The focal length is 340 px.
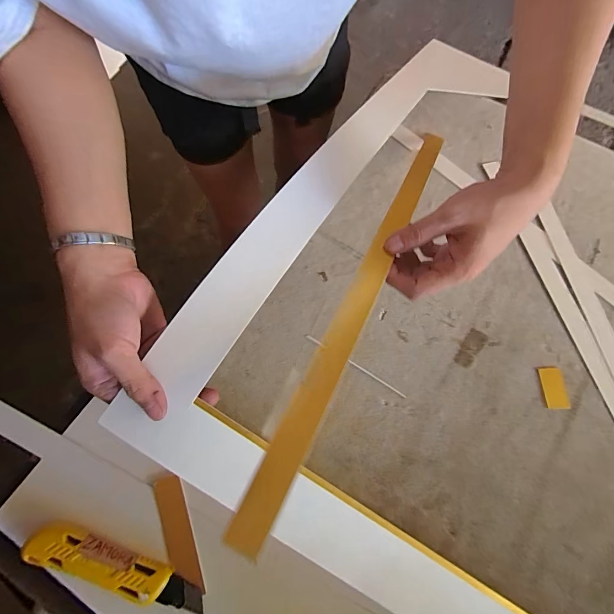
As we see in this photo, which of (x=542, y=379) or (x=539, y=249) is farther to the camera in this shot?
(x=539, y=249)

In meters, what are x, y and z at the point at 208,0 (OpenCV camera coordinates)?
(-0.067, -0.208, 0.235)

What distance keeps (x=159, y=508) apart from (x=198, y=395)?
14.2 centimetres

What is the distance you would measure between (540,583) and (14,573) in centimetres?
49.1

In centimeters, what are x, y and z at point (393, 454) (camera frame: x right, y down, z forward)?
(8.9, 15.4, 35.6)

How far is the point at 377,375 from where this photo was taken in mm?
379

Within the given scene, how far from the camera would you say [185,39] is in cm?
27.2

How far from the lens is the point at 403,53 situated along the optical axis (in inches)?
61.41

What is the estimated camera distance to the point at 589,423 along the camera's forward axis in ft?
1.239

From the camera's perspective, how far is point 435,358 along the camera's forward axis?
0.393 m

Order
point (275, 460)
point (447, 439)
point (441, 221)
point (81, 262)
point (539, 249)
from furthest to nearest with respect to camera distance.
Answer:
point (539, 249)
point (447, 439)
point (441, 221)
point (81, 262)
point (275, 460)

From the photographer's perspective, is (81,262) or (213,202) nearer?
(81,262)

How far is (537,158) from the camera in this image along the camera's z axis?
0.897 ft

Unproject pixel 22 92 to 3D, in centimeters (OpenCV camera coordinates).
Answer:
(-22.9, -17.2, 27.4)

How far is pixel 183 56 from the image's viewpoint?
29.5cm

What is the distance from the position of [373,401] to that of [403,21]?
5.962 feet

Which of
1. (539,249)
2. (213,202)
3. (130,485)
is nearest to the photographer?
(130,485)

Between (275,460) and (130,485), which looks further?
(130,485)

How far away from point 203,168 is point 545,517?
0.677m

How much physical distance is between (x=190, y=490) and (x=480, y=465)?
0.970ft

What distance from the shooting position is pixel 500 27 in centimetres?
167.2

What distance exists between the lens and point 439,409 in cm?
37.7

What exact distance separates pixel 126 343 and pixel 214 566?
22.5cm
